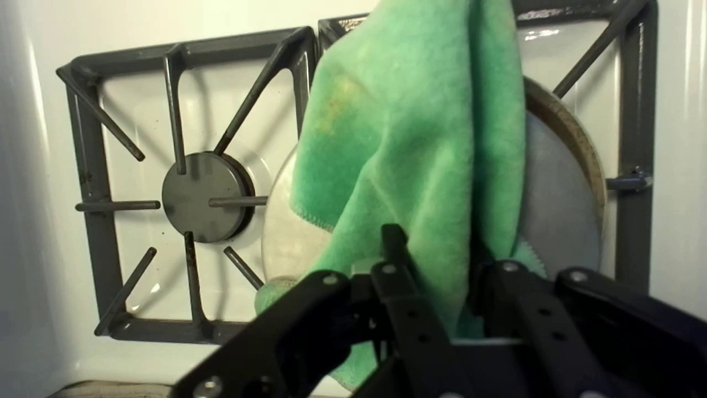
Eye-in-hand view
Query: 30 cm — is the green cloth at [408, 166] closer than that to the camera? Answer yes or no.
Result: Yes
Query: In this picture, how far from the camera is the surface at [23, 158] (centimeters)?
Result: The surface at [23, 158] sits about 38.8 cm away.
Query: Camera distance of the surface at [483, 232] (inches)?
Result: Looks like 5.8 in.
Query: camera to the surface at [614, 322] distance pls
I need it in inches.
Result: About 4.2 in.
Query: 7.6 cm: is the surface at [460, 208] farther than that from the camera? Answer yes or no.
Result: Yes
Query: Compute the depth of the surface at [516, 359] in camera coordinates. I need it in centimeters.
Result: I'd estimate 9.1 cm.
